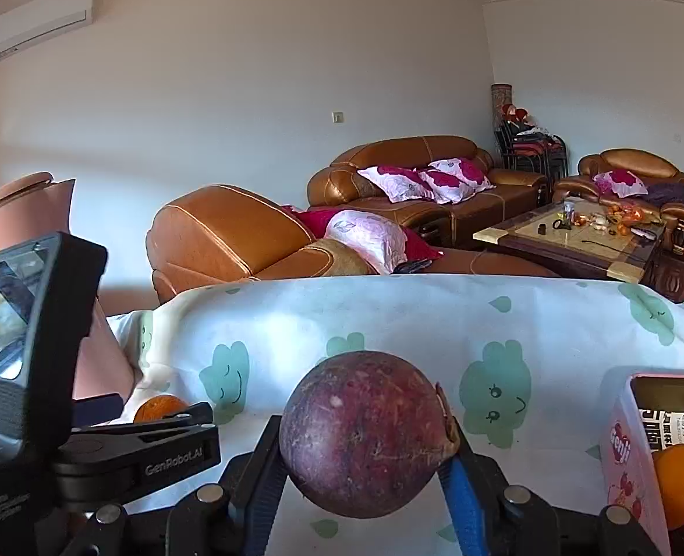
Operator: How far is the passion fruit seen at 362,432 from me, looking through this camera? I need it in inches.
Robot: Somewhere near 3.2 in.
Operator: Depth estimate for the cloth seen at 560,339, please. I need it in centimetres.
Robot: That's 18.0 cm.
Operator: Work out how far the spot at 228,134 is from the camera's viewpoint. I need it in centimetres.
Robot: Estimated at 215.5 cm.
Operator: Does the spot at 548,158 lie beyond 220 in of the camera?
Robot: No.
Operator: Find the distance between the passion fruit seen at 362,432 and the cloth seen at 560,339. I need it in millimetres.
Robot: I'd say 158 mm.
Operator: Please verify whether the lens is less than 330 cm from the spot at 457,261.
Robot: Yes.
